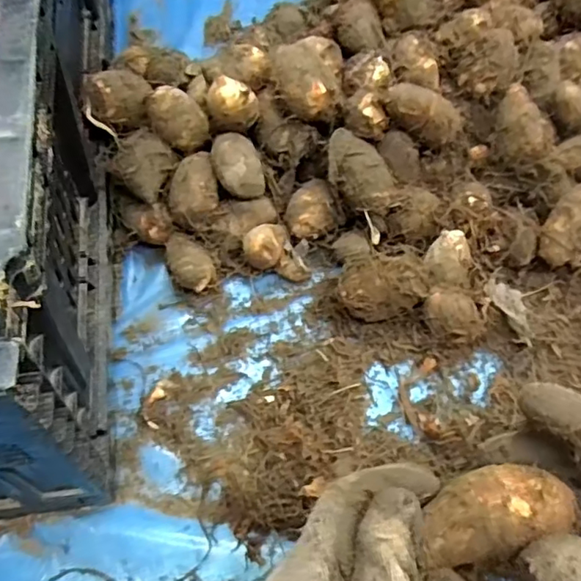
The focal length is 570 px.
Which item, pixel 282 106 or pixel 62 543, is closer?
pixel 62 543

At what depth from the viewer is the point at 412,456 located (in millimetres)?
355

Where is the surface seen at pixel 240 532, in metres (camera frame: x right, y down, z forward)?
(-0.029, 0.142, 0.333)

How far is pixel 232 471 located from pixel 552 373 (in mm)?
220

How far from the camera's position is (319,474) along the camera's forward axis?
33.9 cm

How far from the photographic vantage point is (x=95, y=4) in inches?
18.31

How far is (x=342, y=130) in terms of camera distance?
0.393 m

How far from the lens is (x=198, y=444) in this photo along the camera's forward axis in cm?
36.0

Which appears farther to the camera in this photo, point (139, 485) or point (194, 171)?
point (194, 171)

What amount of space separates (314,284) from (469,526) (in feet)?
0.694

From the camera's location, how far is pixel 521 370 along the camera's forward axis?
0.383m

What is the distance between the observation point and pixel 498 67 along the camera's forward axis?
396 millimetres

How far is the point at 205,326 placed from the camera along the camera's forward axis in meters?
0.396

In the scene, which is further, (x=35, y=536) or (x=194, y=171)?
(x=194, y=171)

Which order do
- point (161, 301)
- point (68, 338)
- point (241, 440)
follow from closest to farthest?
1. point (68, 338)
2. point (241, 440)
3. point (161, 301)

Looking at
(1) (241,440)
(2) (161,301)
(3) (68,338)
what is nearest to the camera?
(3) (68,338)

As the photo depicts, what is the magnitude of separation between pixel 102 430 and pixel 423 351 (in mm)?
211

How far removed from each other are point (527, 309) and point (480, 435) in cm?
9.6

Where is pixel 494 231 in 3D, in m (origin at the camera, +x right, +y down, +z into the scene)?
(0.142, -0.041, 0.395)

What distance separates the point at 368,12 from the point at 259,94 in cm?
11.8

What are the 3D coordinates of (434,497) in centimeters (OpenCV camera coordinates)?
(6.4, 9.2, 25.3)

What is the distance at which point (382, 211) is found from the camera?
39.0cm

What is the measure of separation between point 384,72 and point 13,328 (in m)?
0.329
